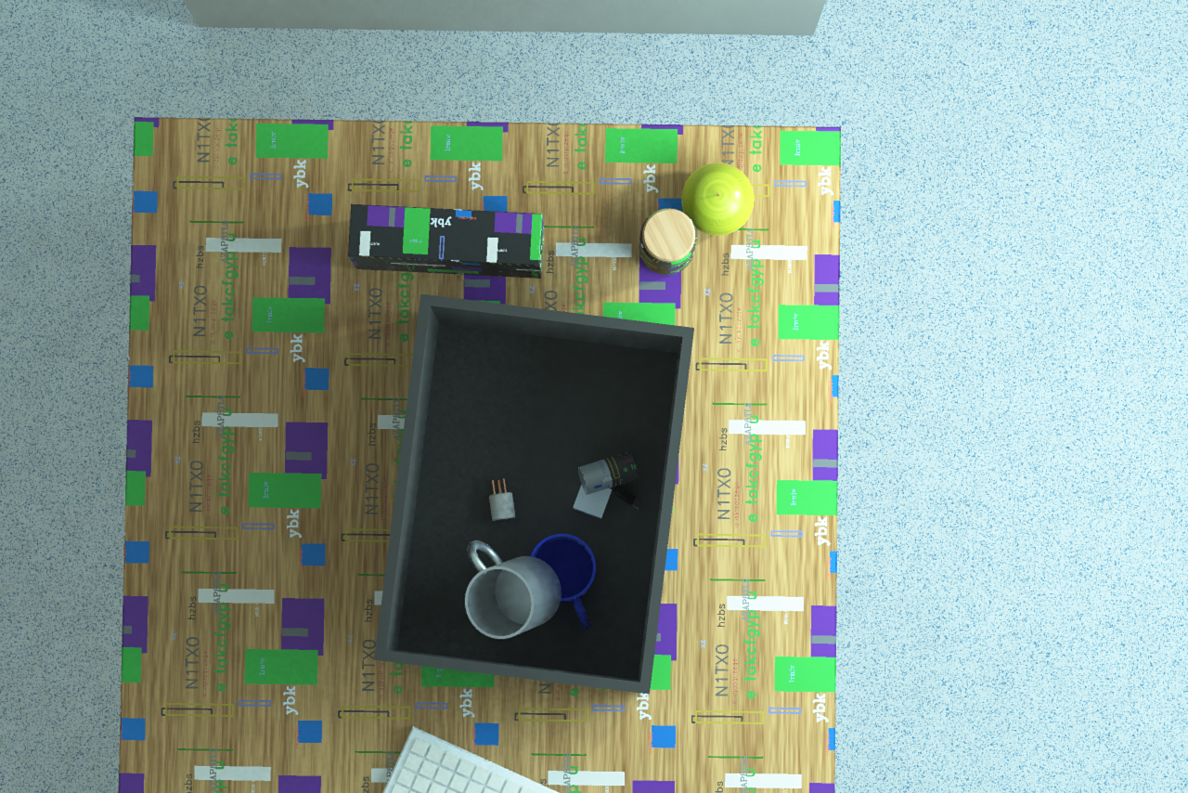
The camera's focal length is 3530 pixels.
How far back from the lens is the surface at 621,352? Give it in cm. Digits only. 405
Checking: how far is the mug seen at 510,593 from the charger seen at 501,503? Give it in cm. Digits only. 12
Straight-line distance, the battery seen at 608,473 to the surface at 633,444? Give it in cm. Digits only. 8
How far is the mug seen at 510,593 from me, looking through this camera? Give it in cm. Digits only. 393
